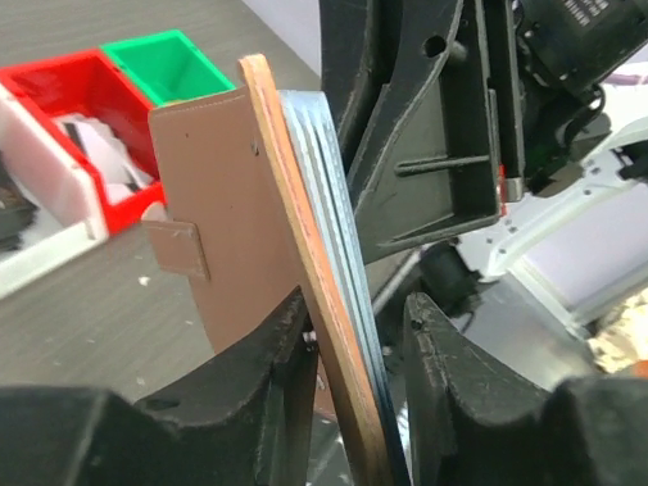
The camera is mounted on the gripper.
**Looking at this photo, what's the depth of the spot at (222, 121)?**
About 13.2 cm.

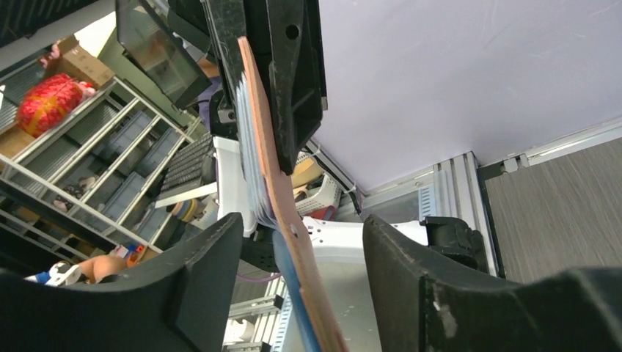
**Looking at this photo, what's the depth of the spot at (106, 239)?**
About 332.1 cm.

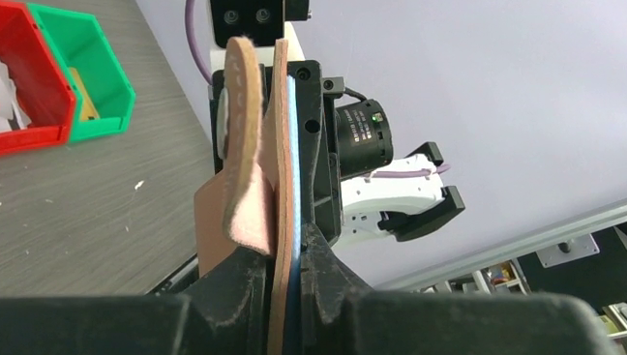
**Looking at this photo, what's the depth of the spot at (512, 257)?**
About 86.9 cm.

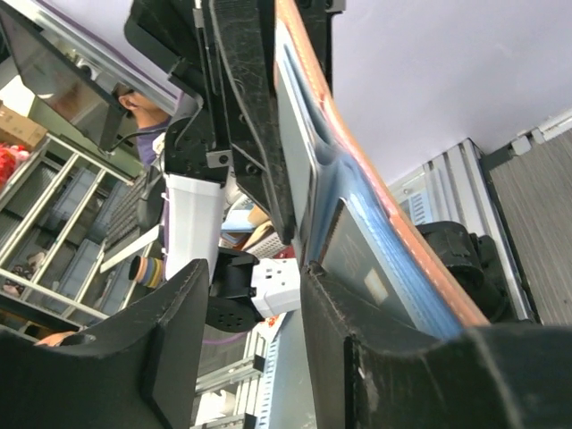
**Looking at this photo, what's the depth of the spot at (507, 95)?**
About 62.6 cm.

